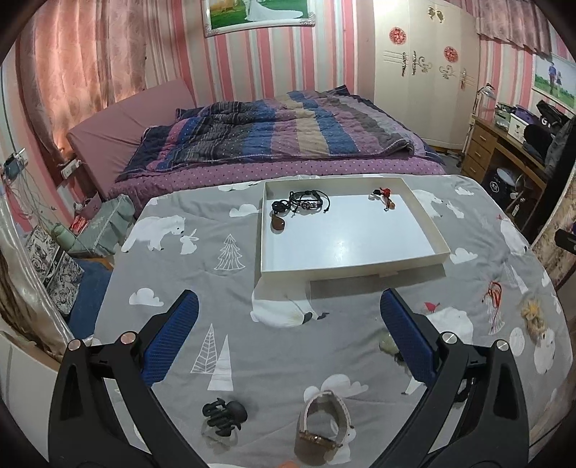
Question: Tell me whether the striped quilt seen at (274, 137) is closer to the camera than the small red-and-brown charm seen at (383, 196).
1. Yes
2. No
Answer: 2. No

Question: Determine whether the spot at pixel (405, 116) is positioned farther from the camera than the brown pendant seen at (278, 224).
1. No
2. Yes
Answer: 2. Yes

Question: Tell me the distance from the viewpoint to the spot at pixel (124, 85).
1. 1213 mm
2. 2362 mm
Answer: 1. 1213 mm

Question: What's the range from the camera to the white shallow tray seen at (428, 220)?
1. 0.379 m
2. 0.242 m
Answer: 1. 0.379 m

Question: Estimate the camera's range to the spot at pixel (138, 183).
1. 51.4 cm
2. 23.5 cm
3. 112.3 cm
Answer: 3. 112.3 cm

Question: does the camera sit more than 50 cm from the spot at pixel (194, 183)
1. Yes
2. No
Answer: 1. Yes

